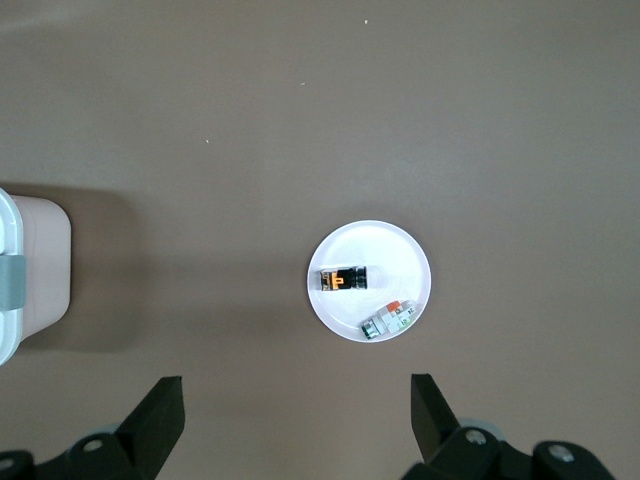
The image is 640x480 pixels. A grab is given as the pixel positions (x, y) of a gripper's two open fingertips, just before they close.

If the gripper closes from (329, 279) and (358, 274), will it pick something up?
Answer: No

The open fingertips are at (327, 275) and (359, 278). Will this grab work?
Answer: No

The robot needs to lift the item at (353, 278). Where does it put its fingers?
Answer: [[342, 260], [344, 292]]

